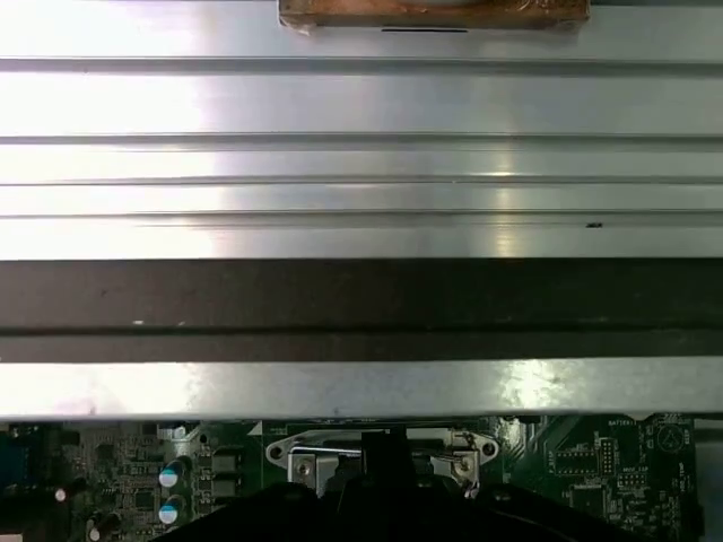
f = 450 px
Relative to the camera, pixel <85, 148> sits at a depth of 22.6 centimeters.
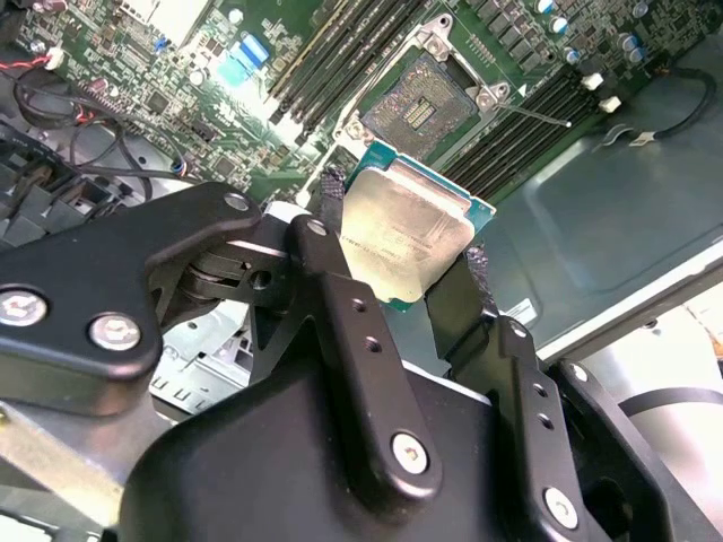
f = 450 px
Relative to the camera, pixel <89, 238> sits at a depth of 7.4 centimeters.
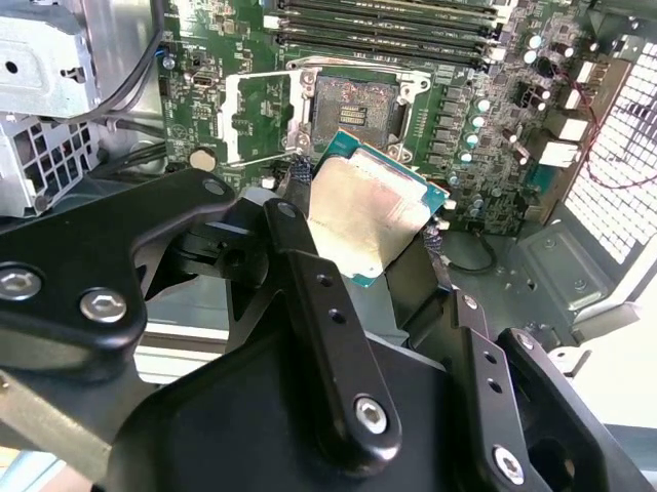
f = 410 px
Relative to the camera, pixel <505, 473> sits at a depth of 6.4 centimeters.
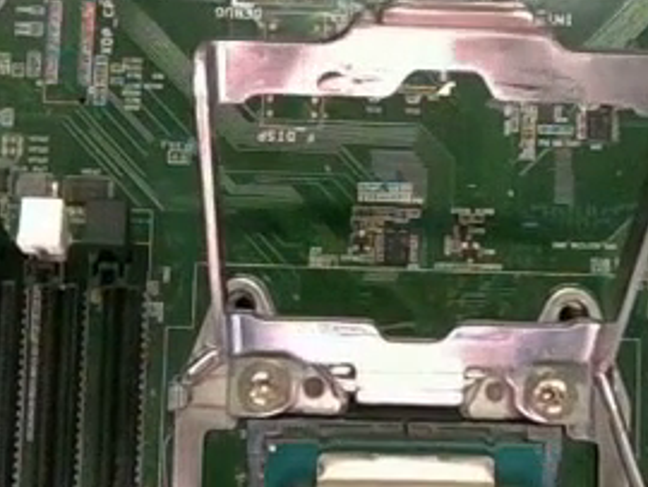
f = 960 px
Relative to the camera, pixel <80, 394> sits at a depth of 16.0 centimeters.
